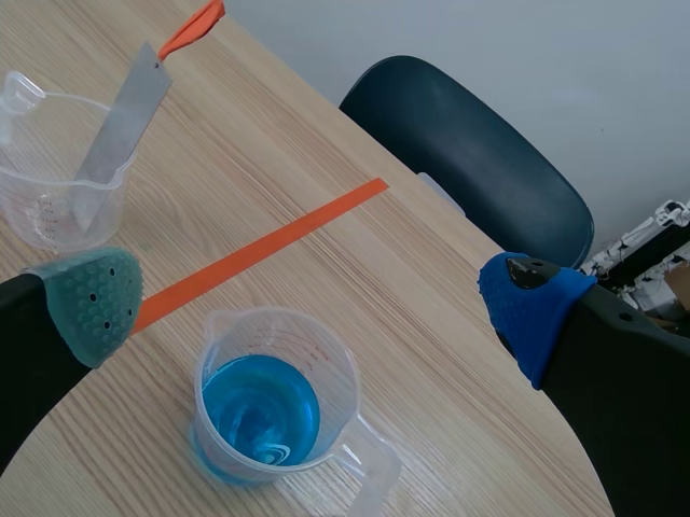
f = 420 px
### So how far away from us is point (472, 78) in this picture? [mm]
Maybe 1222 millimeters.

### Could you tell me how far apart point (303, 374) and point (495, 389) really are? [mm]
It comes to 207 millimeters.

### Could you check which is nearer to the camera, point (480, 108) or point (595, 218)?
I'd say point (480, 108).

### What distance is point (495, 389) from the camera at? [mm]
It's 400 millimeters away.

### What's the distance from my viewpoint to point (303, 374)? [mm]
The camera is 291 millimeters from point (303, 374).

### Tell me how far into the scene point (308, 249) sits, measured from the camera. [mm]
About 416 millimeters.

### need distance point (480, 108) to point (308, 249)
[mm]
roughly 390 millimeters

### Give the 3D distance separating point (595, 218) and point (297, 212). [mm]
Estimated: 1471 millimeters.

